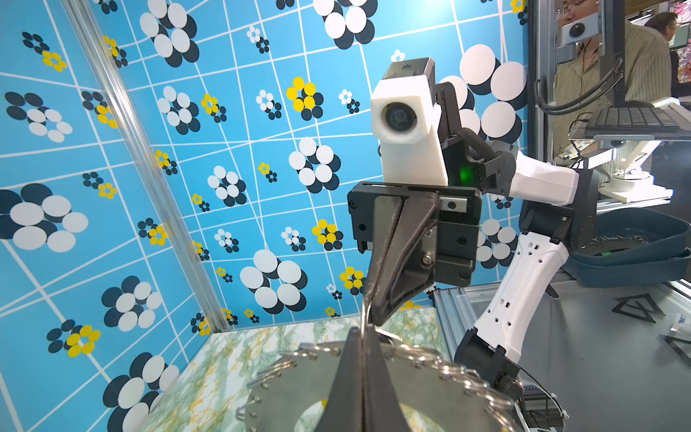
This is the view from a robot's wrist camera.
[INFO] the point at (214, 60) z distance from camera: 583 millimetres
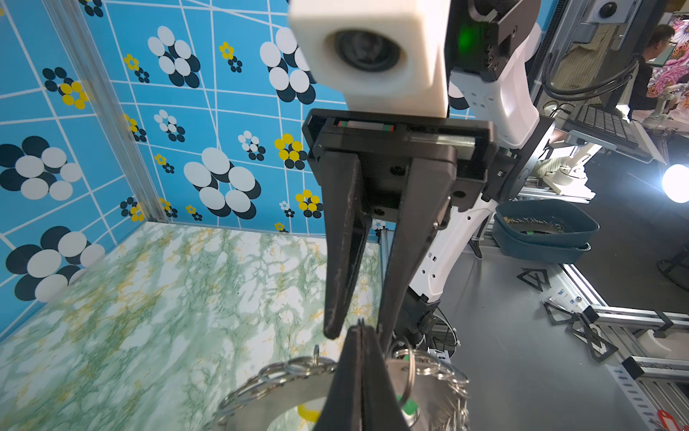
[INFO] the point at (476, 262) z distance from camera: 713 millimetres
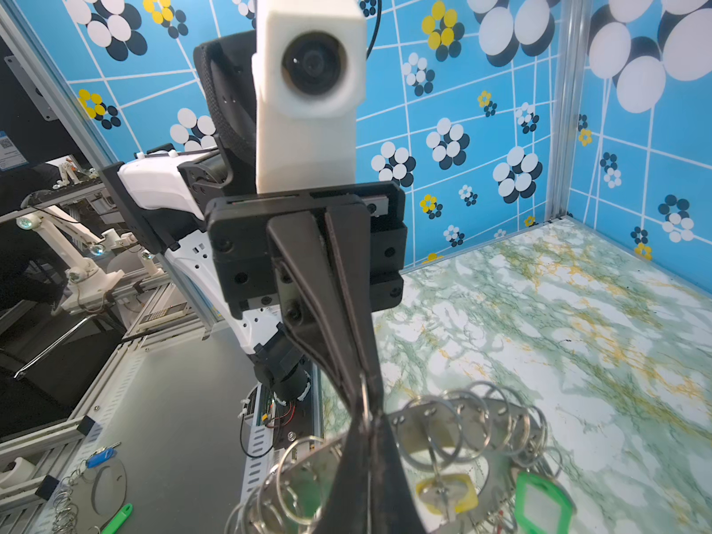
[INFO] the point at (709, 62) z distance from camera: 434 millimetres
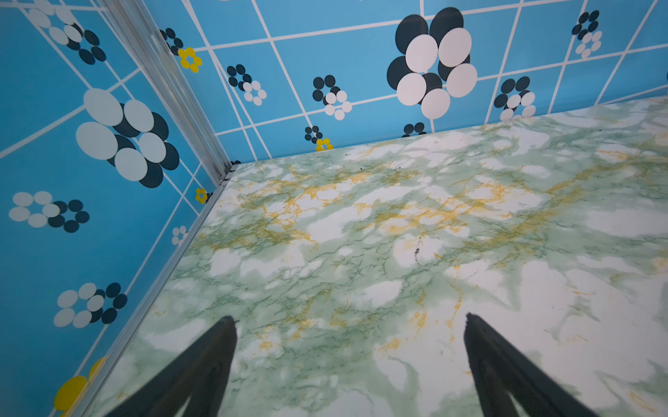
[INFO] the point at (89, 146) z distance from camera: 299 millimetres
